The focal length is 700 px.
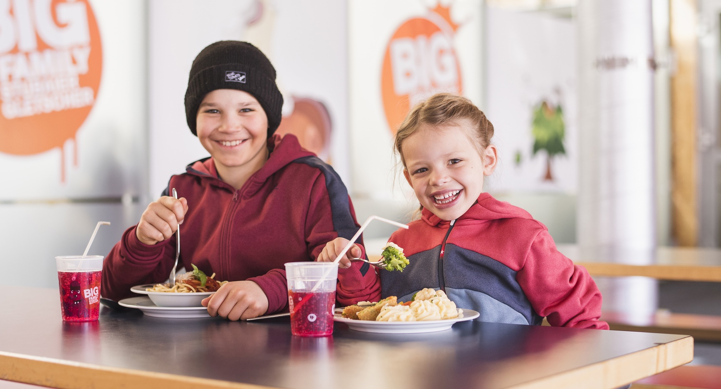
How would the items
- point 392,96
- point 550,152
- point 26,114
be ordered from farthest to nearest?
point 550,152
point 392,96
point 26,114

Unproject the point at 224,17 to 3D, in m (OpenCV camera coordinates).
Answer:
(-0.76, -0.99, 3.95)

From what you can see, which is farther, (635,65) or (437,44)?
(437,44)

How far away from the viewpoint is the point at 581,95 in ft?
14.2

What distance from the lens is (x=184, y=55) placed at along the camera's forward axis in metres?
3.67

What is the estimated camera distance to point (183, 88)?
3.64 m

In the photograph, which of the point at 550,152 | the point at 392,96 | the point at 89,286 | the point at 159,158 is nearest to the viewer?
the point at 89,286

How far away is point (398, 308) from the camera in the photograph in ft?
3.76

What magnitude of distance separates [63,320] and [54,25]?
7.46ft

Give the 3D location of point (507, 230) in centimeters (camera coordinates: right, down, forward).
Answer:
(32, 8, 153)

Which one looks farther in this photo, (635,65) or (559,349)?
(635,65)

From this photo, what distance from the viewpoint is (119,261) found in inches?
62.9

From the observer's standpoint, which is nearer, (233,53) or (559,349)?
(559,349)

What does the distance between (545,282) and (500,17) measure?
5.68 m

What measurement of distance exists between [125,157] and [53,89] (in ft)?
1.57

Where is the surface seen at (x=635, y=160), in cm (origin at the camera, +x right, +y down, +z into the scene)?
(164, -20, 418)

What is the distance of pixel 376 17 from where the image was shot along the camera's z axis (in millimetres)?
5184

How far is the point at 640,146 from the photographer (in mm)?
4180

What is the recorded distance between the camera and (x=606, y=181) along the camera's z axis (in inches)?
167

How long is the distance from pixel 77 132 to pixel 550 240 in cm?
246

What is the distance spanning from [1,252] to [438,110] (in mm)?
2272

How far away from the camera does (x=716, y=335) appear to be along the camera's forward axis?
3.46 metres

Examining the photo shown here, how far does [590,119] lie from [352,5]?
1.84 meters
